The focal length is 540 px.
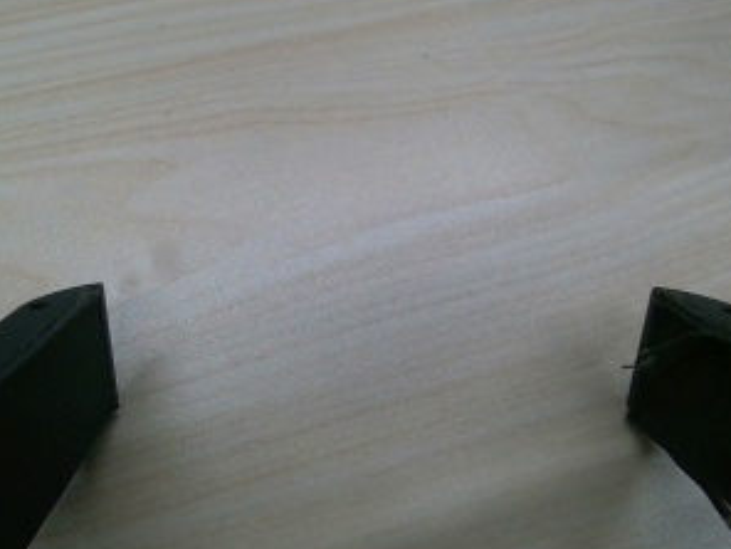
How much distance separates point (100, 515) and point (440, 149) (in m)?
0.10

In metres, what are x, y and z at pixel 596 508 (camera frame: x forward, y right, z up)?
(0.096, 0.040, -0.041)

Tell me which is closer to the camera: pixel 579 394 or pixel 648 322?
pixel 648 322

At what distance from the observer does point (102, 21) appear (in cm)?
14.0

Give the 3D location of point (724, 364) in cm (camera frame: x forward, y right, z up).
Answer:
(7.1, 4.5, -1.1)

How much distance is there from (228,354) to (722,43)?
0.488 ft

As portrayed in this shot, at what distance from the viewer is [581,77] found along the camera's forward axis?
14.0 cm

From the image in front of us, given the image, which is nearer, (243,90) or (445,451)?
(445,451)

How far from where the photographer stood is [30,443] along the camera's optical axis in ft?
0.21

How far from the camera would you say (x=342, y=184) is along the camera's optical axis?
121mm

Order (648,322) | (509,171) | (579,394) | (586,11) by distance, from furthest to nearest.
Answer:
(586,11)
(509,171)
(579,394)
(648,322)

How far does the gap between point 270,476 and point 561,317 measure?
0.212 feet

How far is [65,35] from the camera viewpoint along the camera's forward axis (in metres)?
0.14

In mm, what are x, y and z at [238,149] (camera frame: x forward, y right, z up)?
(124, -30, 29)

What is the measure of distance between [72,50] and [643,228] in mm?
146

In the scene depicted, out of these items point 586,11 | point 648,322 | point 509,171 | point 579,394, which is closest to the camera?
point 648,322

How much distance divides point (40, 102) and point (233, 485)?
0.341 feet

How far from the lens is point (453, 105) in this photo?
5.25 inches

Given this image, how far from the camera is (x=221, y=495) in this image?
0.09 meters

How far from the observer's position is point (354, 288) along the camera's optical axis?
111mm

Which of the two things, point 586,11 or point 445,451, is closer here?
point 445,451

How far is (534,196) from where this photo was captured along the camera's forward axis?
123mm

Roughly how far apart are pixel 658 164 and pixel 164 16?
131mm
